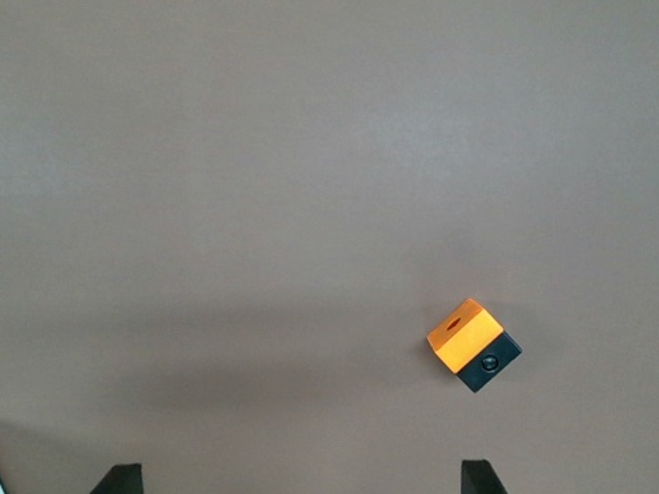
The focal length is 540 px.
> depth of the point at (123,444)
Approximately 67.8 cm
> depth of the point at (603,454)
Approximately 65.1 cm
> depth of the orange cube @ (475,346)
Approximately 57.3 cm
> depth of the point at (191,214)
Approximately 65.1 cm
